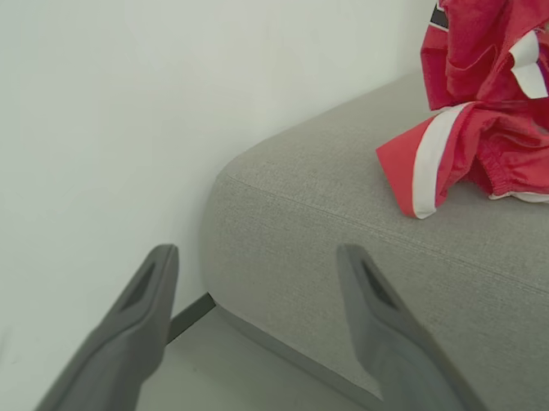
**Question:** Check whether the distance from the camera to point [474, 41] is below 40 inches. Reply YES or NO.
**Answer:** YES

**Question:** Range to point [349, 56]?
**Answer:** 878 millimetres

